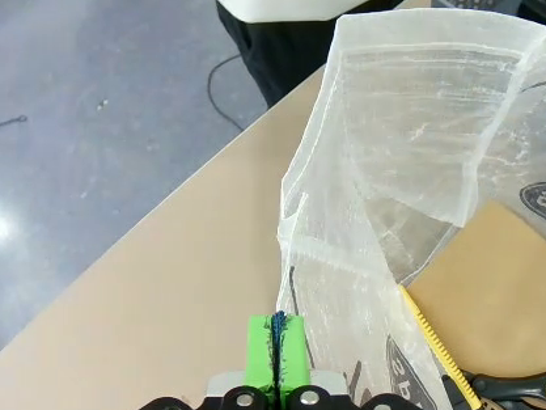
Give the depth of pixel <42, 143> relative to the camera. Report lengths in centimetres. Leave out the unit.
165.4

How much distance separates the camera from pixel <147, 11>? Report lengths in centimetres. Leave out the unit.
179.5

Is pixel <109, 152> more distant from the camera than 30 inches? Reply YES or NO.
YES

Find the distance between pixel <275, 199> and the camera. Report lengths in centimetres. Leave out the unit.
45.0

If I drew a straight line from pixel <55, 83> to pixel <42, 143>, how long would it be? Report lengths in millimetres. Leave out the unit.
279

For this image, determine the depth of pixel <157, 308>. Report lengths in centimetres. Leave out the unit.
43.4

